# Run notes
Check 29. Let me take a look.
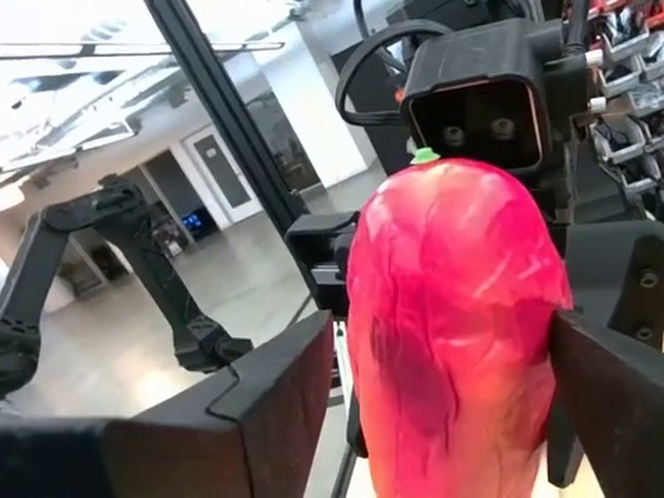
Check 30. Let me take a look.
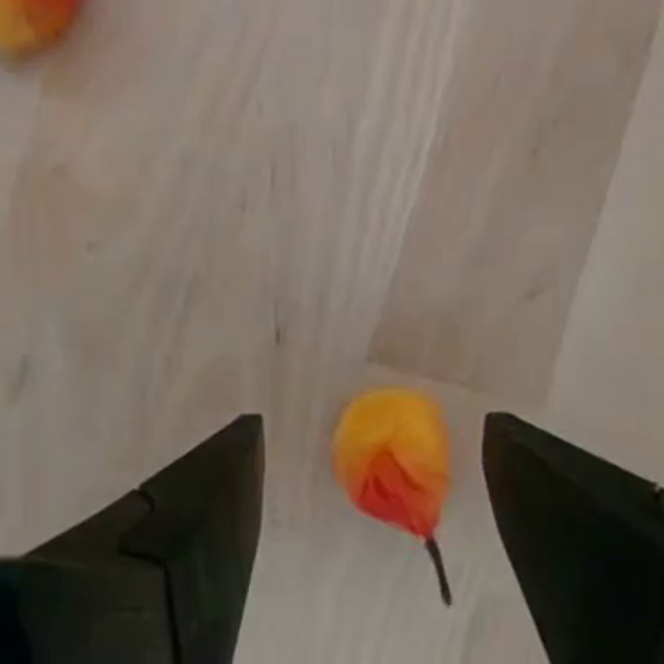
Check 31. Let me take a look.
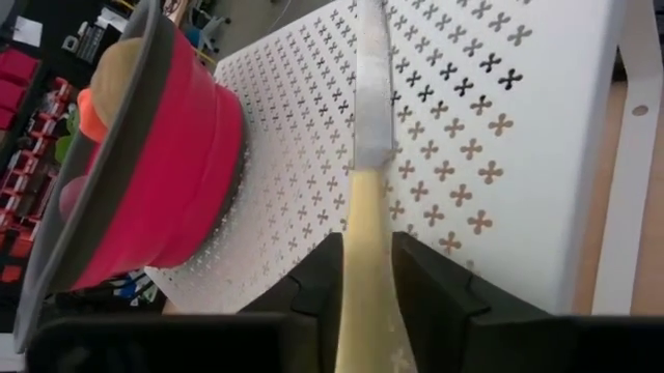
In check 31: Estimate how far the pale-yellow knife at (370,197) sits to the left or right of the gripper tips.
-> right: 0.3 cm
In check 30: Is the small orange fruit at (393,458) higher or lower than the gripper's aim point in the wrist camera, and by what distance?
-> down: 1.3 cm
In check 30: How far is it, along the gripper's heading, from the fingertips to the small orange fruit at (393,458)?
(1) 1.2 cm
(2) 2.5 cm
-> (1) 1.2 cm
